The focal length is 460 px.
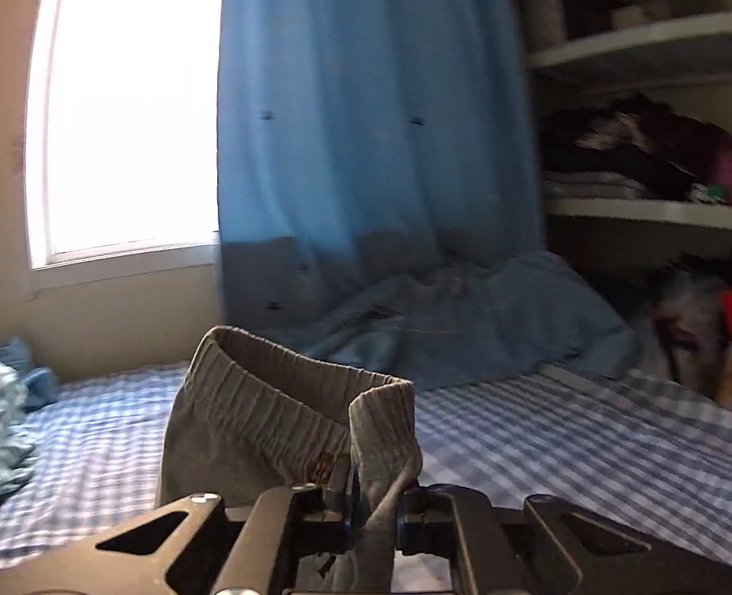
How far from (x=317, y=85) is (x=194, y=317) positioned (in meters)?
0.689

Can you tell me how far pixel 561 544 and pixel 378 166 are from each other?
1274 mm

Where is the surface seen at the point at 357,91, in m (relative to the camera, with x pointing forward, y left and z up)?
(1.207, 0.026, 0.586)

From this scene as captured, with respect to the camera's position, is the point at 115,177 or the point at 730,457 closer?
the point at 730,457

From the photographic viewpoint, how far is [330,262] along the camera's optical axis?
125.0 centimetres

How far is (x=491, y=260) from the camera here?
1.385 metres

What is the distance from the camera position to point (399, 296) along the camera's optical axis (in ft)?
4.051

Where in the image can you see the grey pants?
(257, 429)

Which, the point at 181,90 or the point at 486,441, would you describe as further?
the point at 181,90

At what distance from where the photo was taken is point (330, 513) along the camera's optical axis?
0.095 m

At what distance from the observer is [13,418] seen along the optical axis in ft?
1.985

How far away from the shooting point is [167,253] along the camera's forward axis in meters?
1.081

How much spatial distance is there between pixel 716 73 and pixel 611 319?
94.6 centimetres

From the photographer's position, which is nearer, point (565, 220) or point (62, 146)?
point (62, 146)

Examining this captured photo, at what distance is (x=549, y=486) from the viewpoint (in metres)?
0.544

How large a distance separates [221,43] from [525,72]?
880 mm

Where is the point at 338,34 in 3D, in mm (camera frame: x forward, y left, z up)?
(1155, 81, 754)

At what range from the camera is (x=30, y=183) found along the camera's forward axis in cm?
92.3
